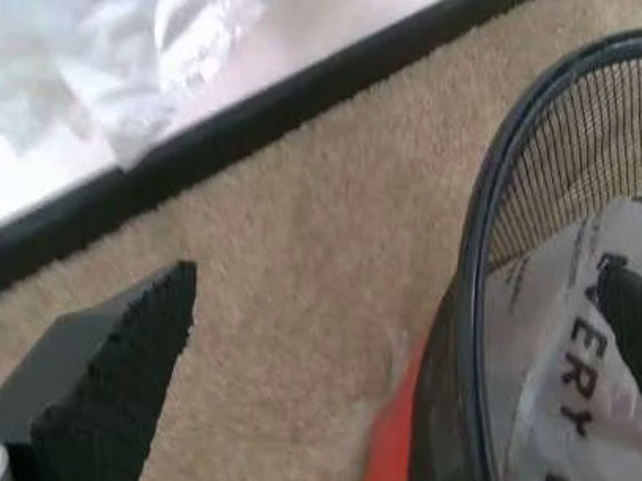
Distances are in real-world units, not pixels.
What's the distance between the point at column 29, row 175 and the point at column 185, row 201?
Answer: 121 millimeters
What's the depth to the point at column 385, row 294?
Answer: 434 millimeters
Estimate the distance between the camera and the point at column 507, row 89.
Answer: 543 millimeters
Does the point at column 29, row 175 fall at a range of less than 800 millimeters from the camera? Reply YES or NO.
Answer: YES
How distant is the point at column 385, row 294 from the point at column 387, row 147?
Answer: 116 millimeters
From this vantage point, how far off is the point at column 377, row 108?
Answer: 505 millimeters
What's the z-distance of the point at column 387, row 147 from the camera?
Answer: 491 millimeters
